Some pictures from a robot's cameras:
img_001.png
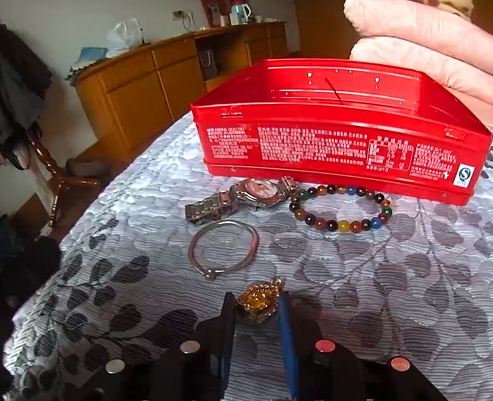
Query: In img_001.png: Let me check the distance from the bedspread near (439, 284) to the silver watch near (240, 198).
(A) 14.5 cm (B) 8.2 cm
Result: A
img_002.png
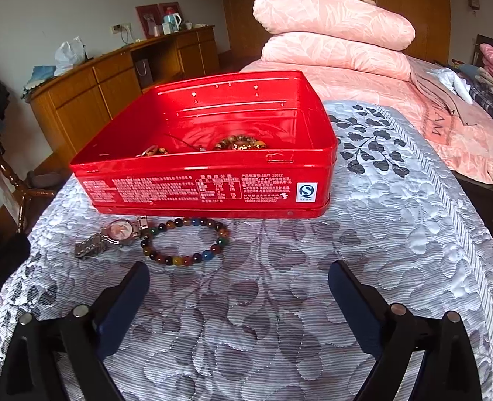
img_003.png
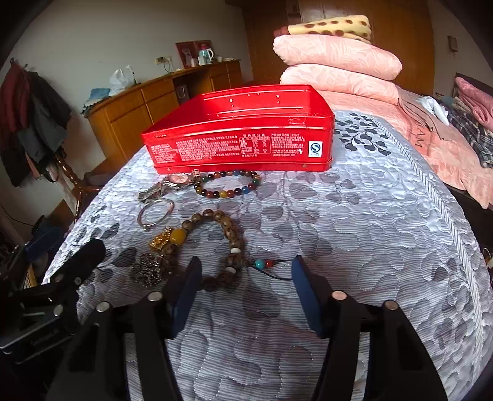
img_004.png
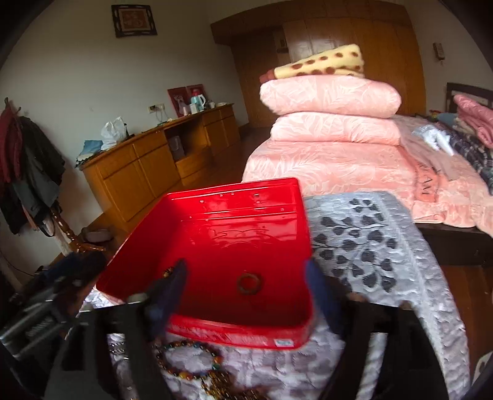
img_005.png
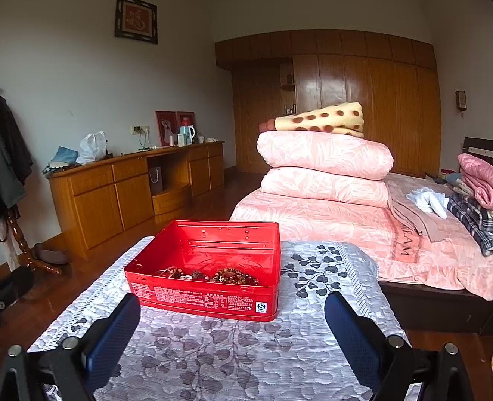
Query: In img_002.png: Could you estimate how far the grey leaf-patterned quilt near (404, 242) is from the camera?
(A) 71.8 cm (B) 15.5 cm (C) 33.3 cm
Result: B
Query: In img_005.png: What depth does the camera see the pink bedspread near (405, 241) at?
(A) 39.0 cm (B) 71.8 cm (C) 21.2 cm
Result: B
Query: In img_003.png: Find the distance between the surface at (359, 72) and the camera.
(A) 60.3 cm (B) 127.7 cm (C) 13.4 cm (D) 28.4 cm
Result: A
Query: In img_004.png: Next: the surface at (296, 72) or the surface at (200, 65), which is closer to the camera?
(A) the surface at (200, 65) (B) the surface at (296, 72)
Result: B
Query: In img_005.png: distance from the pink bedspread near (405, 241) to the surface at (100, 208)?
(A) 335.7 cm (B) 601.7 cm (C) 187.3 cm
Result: C
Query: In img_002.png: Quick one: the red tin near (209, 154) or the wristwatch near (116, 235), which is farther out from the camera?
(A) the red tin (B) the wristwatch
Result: B
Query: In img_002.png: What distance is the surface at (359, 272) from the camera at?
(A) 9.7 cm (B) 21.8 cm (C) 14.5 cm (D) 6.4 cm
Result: C
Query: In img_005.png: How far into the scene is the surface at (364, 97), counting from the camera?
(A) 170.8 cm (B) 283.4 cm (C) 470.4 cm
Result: B
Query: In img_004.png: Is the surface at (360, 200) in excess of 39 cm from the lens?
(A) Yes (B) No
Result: B
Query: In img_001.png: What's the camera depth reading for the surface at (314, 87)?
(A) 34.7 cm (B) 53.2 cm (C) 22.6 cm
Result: A
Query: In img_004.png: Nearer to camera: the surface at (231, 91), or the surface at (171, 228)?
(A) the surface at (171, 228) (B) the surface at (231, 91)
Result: A
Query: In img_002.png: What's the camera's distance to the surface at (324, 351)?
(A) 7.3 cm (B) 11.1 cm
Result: B
